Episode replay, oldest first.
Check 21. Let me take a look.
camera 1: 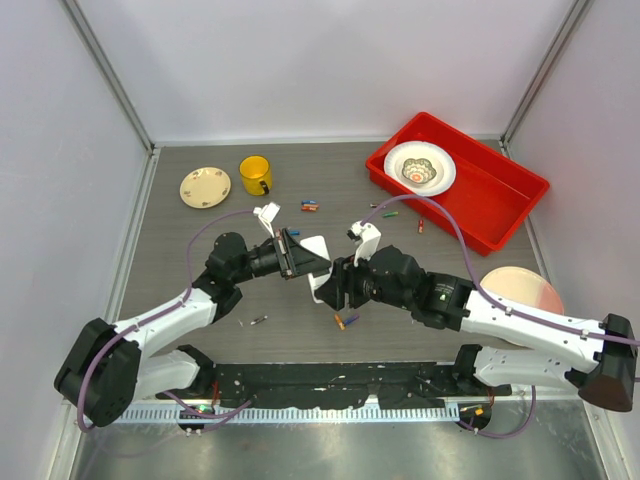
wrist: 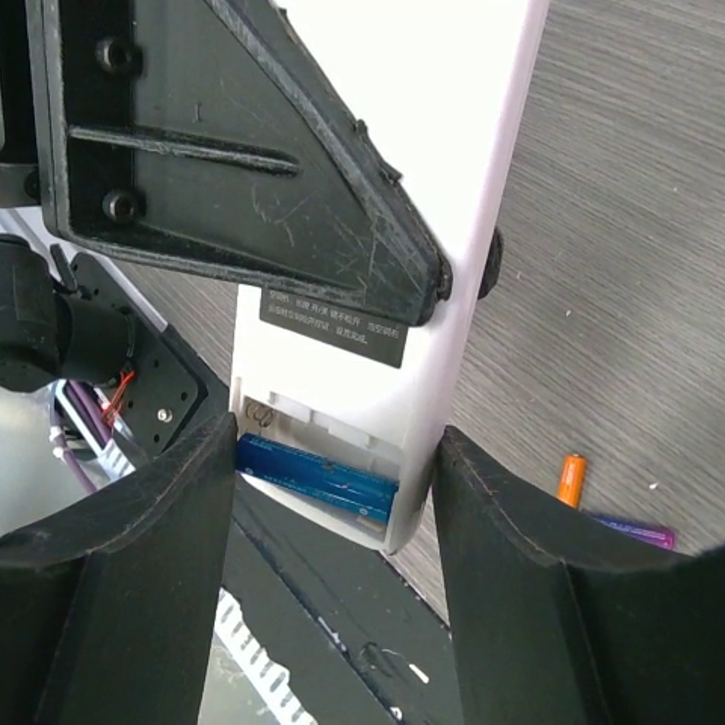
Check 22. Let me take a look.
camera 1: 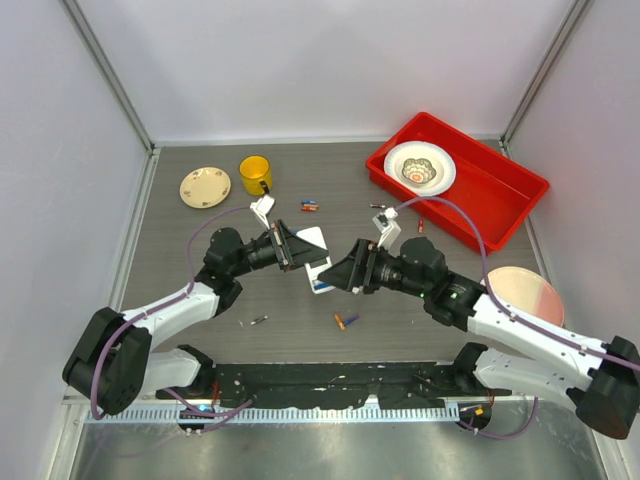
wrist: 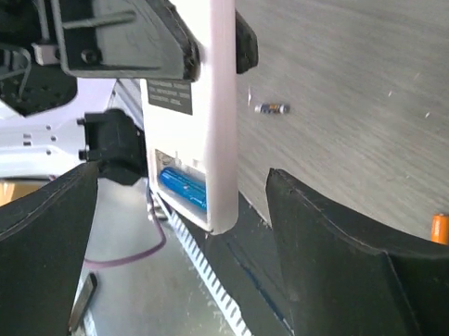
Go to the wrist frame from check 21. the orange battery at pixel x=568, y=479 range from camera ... 28.9 centimetres.
